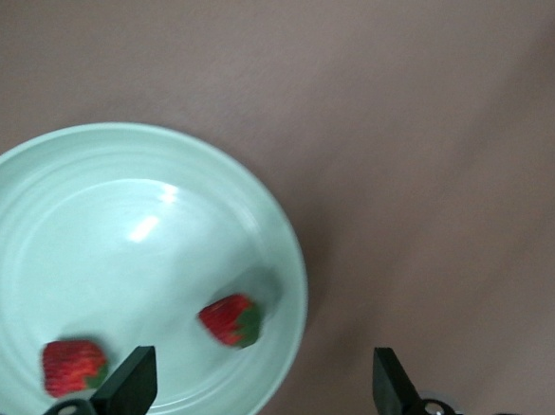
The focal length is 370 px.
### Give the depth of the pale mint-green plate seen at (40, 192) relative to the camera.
About 8 in.

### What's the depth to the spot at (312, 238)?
About 9 in.

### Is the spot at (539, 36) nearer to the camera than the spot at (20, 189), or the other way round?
The spot at (20, 189).

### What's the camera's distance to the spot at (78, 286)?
About 9 in.

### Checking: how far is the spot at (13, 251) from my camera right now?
About 8 in.

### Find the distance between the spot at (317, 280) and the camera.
About 9 in.

